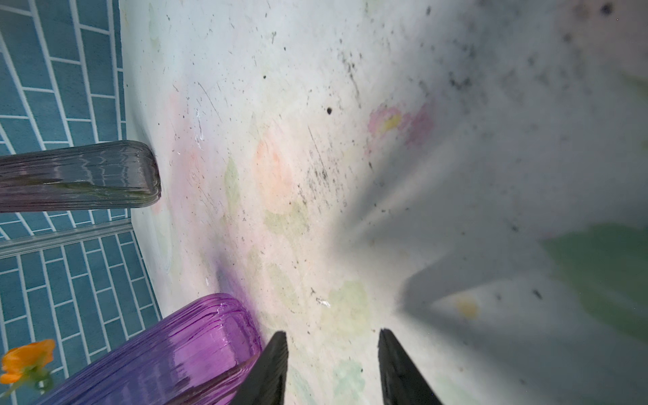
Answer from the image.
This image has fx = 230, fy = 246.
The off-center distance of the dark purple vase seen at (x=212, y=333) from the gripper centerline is 11 centimetres left.
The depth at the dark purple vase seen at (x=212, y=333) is 22 centimetres.
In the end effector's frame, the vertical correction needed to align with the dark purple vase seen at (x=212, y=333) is 11 centimetres down.
